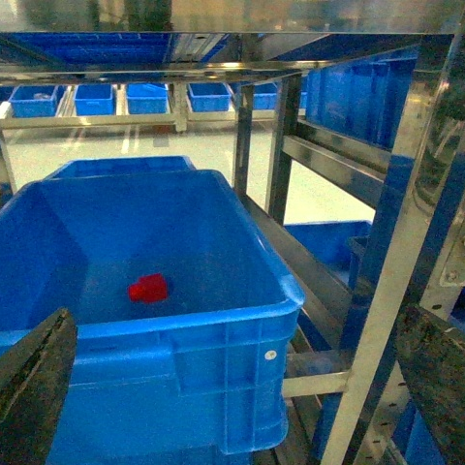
Question: how far in front of the tool tip is the blue bin at (198, 356), along the approach
In mm, please.
Answer: 140

Question: Going by the picture from the wrist, should the gripper shift up or shift down to point at the blue bin at (198, 356)?
Answer: down

Question: How far left/right must the TCP travel to sit in line with the blue bin at (198, 356)? In mm, please. Positive means right.
Answer: -11

